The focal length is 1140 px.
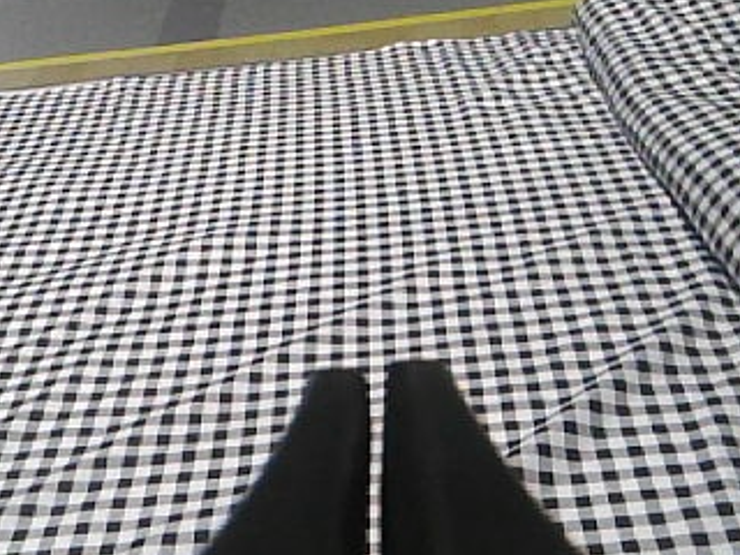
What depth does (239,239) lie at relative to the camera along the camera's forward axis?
1103 mm

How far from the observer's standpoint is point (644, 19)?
4.210ft

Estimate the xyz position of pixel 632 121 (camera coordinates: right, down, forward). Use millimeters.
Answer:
(260, -154, 1121)

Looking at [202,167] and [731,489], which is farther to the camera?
[202,167]

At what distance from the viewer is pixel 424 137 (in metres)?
1.231

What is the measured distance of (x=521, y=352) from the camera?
2.902 feet

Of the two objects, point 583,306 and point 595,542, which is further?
point 583,306

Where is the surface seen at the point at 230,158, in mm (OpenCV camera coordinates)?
(-155, -132, 1262)

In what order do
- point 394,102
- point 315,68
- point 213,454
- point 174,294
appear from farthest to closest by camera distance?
point 315,68 > point 394,102 > point 174,294 > point 213,454

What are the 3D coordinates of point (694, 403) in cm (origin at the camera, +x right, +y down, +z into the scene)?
(22.4, 8.6, 80.3)

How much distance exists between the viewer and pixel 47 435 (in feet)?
2.913

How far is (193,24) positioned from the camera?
3.283 metres

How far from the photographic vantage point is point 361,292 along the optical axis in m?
0.991

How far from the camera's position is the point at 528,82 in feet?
4.346

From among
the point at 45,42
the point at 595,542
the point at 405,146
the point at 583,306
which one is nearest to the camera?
the point at 595,542

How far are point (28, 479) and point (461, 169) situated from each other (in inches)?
20.48

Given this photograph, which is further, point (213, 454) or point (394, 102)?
point (394, 102)

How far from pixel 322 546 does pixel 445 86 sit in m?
1.290

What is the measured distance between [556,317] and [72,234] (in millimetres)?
513

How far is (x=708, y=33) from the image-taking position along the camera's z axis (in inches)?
48.04

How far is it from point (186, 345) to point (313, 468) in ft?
2.896

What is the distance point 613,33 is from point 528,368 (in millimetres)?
559

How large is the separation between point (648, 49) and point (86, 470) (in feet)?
2.414
